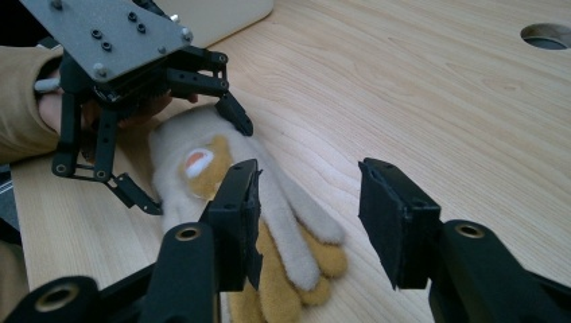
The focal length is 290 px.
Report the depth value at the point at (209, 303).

Its depth is about 5 cm.

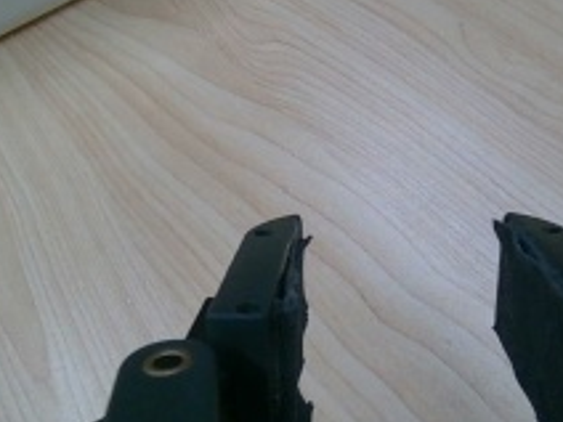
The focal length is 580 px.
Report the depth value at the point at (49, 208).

Its depth is about 26 cm.

